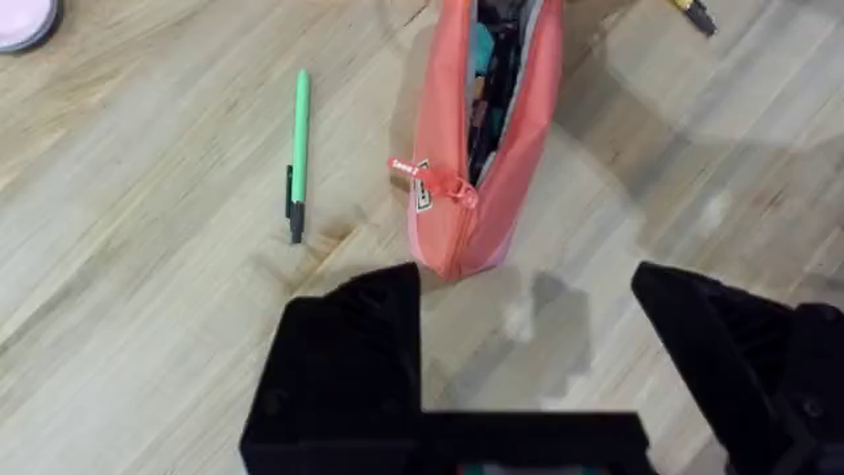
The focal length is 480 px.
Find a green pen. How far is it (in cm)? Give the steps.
Position in the image: (297, 176)
Endpoints: (294, 243), (302, 70)
Span in pixels = √((302 - 294)² + (243 - 70)²) = 173 px
True span ≈ 14.5 cm
Distance from the camera = focal length × true span / span in pixels = 480 × 14.5 / 173 = 40.2 cm
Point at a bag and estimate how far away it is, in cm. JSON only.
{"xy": [470, 182], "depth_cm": 32.1}
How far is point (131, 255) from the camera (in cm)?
38.1
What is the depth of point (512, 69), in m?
0.375
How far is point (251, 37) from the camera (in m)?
0.410
